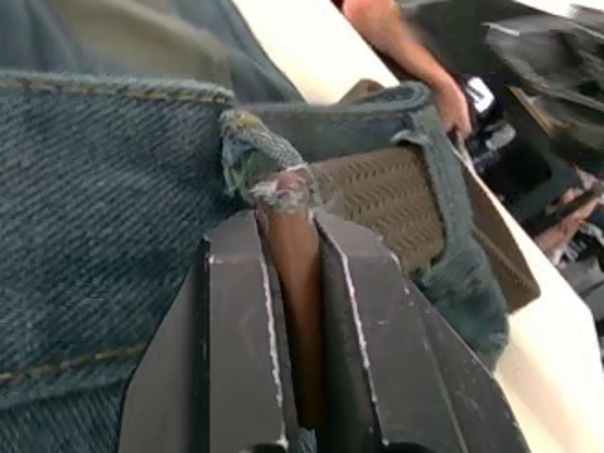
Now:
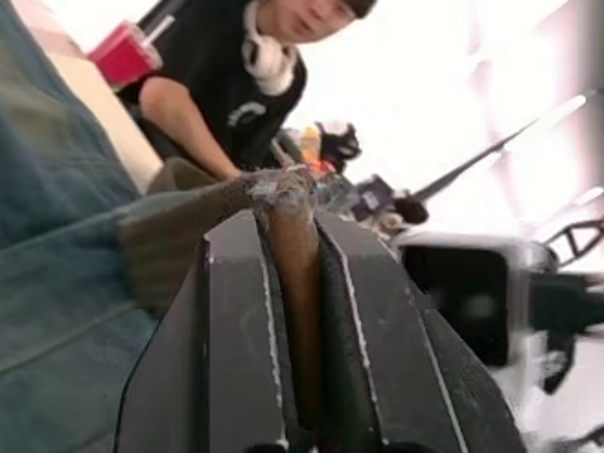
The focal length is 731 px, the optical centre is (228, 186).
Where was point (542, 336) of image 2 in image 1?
out of view
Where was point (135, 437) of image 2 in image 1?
on the gripper
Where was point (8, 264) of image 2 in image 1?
hidden
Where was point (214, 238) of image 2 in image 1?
on the gripper
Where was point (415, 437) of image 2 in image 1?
on the gripper
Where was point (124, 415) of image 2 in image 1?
on the gripper
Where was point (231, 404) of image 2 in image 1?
on the gripper
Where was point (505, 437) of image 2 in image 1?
on the gripper
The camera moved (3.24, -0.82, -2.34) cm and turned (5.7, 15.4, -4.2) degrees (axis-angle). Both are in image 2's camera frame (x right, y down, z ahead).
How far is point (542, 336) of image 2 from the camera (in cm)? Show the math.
Match in image 1: out of view, so can't triangulate
Estimated depth ≈ 23.0 cm
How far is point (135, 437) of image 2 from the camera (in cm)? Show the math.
Match in image 1: it moves with the camera, so can't triangulate
Estimated depth ≈ 6.4 cm
